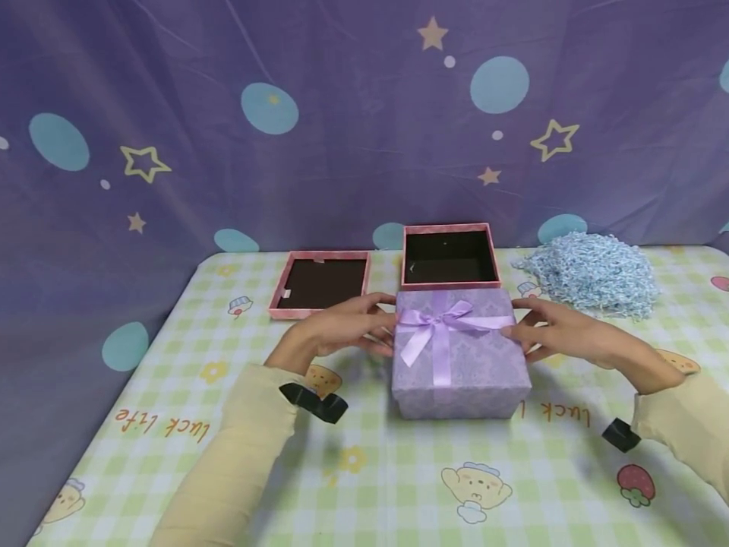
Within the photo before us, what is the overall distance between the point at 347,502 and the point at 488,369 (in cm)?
23.9

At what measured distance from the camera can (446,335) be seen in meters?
0.422

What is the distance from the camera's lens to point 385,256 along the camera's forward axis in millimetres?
712

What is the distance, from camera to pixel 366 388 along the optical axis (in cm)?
52.0

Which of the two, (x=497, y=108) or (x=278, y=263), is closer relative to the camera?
(x=497, y=108)

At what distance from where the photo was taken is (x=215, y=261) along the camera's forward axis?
2.479ft

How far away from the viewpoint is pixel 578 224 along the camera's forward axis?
24.42 inches

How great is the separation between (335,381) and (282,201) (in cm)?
34.5

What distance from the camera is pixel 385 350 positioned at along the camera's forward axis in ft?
1.500

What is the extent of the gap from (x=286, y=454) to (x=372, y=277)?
1.116 feet

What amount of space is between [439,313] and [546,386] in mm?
203

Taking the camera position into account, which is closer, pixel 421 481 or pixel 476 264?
pixel 421 481

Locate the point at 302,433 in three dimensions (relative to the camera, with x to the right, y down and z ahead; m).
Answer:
(-0.079, 0.233, 0.485)

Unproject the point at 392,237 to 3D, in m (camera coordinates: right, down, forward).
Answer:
(0.054, -0.076, 0.693)

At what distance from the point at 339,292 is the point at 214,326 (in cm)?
21.7

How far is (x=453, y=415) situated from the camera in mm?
459

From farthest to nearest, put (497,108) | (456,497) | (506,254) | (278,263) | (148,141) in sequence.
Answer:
(278,263) → (506,254) → (148,141) → (497,108) → (456,497)

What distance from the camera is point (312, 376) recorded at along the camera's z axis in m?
0.545

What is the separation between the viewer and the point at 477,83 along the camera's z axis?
44.5 cm

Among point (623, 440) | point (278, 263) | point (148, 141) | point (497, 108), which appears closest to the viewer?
point (623, 440)

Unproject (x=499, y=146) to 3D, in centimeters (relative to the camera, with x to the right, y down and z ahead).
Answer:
(19.8, -20.6, 51.2)

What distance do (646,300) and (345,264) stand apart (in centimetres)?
51.4

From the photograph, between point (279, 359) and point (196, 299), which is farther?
point (196, 299)
